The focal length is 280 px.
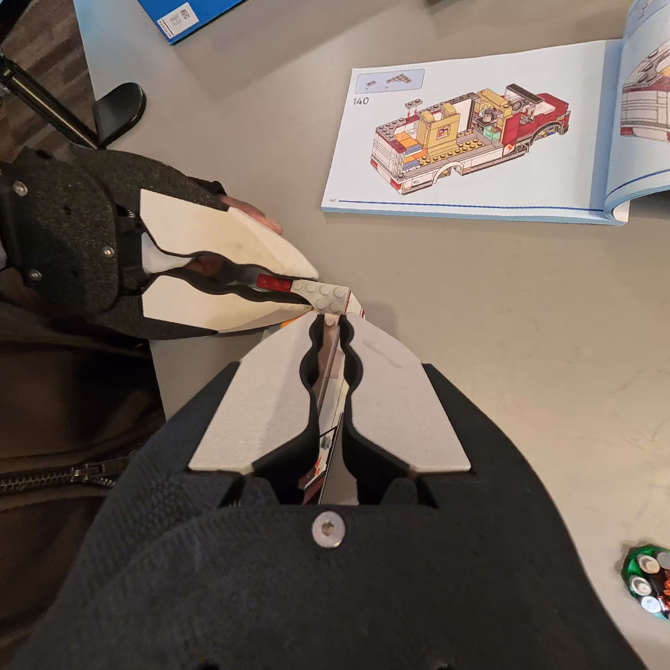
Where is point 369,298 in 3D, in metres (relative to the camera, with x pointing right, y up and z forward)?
(0.026, 0.027, 0.208)

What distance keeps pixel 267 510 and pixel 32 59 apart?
3358mm

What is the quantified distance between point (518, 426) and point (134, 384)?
28.8 centimetres

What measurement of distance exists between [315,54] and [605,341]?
1.075 ft

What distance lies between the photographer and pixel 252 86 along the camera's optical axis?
27.1 cm

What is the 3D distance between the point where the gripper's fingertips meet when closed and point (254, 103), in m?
0.26

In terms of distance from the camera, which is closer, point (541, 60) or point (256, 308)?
point (256, 308)

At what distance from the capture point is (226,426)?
0.240 feet

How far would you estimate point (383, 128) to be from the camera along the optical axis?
224mm

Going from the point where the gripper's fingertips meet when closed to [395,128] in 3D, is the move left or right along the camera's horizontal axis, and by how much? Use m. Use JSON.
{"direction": "right", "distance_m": 0.049}

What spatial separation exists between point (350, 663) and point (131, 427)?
9.53 inches

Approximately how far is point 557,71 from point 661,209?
117mm

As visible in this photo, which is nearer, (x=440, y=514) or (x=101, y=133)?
(x=440, y=514)

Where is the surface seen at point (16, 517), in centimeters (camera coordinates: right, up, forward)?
(-16.6, -9.5, 14.7)

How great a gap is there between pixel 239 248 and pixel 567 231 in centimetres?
20.3

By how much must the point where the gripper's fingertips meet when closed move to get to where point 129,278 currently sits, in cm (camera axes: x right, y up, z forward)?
(-10.7, 2.1, 0.3)

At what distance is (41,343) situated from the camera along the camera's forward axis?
19.6 centimetres

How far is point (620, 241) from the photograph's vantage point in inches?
6.76

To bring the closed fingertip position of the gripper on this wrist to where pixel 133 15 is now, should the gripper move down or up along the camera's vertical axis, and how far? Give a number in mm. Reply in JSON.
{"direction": "up", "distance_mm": 377}

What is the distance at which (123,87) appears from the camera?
314 millimetres

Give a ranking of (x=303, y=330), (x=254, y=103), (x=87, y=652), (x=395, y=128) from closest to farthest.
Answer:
(x=87, y=652) → (x=303, y=330) → (x=395, y=128) → (x=254, y=103)

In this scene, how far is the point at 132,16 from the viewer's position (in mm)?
339

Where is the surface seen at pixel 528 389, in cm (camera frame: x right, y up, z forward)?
(11.9, -3.4, 17.3)

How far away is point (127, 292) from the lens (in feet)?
0.51

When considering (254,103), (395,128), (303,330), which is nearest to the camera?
(303,330)

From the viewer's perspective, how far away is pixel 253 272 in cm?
24.2

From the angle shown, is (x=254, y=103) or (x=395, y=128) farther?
(x=254, y=103)
